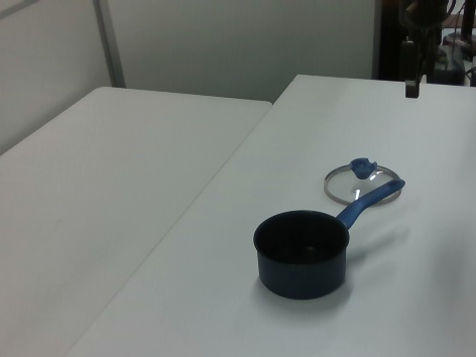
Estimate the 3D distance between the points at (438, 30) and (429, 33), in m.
0.06
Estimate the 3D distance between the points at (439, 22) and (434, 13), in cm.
2.0
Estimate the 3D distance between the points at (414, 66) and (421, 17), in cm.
7.4
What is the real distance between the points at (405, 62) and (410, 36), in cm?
4.3
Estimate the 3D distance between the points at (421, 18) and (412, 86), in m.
0.11
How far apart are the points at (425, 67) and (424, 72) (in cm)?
1.0
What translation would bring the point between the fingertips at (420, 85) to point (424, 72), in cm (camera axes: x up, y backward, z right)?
3.1, -2.8, 1.5
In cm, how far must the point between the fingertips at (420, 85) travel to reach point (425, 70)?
4.5
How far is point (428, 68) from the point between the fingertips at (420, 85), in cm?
4.6
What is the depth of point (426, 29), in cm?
99.9
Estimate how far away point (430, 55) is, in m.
1.08
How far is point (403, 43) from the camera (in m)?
0.98
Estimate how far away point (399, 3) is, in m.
0.99
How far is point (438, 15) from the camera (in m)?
0.97
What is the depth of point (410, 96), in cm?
103.9
